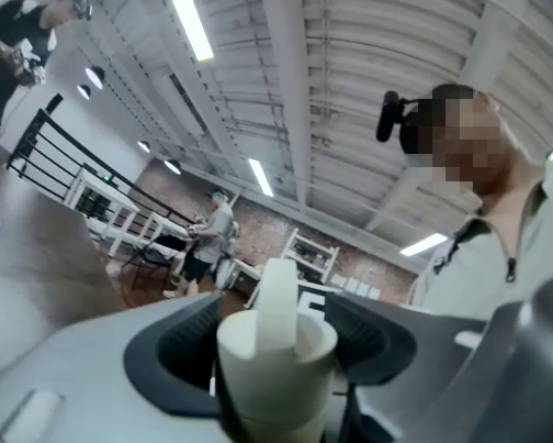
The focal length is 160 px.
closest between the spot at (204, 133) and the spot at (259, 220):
spot at (204, 133)
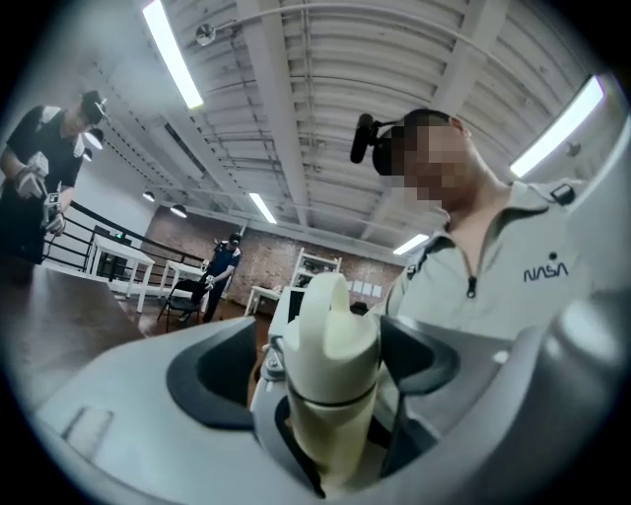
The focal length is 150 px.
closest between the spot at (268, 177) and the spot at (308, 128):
spot at (308, 128)
